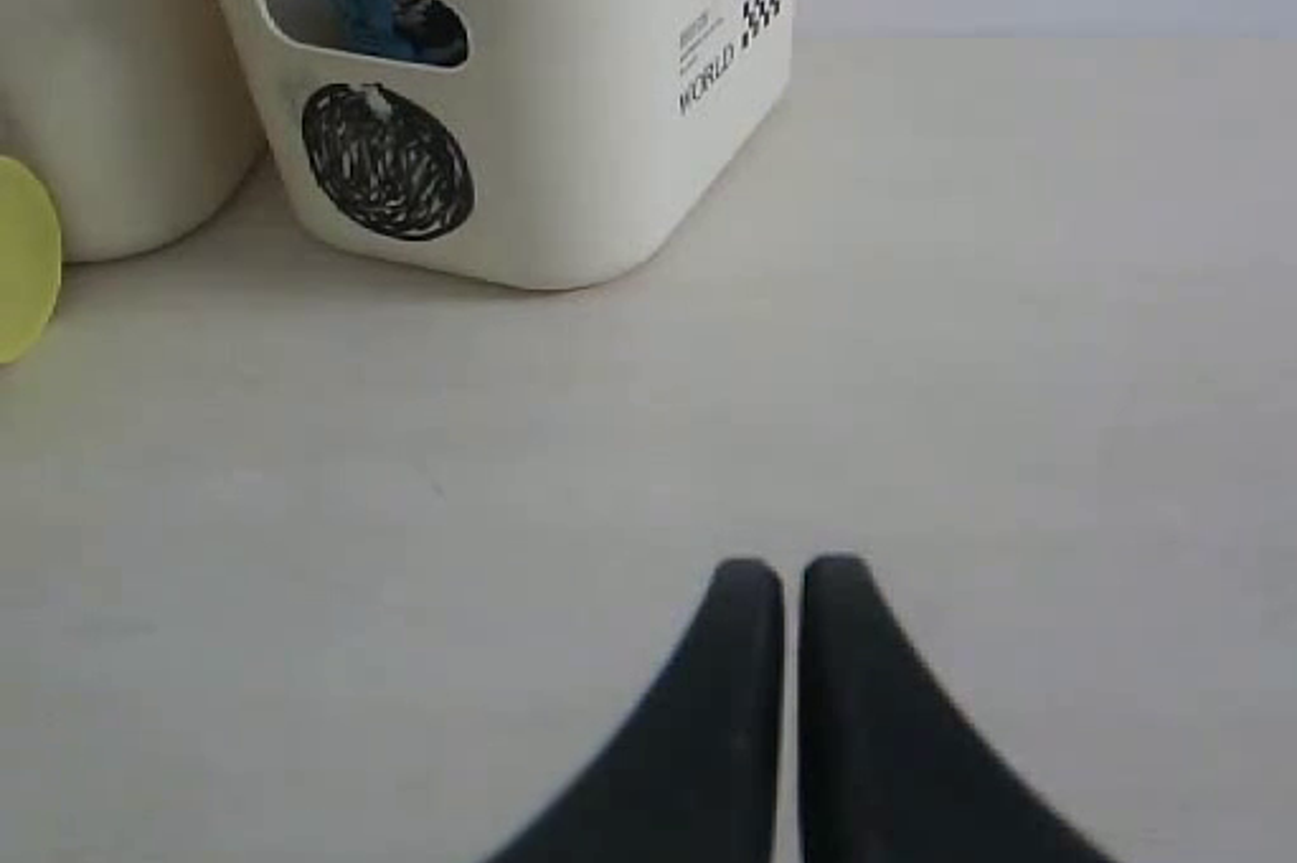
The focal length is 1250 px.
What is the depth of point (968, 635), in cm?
33.8
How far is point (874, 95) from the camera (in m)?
0.607
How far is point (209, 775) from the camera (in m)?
0.303
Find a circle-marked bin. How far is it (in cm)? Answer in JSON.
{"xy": [539, 166], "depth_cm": 42.8}
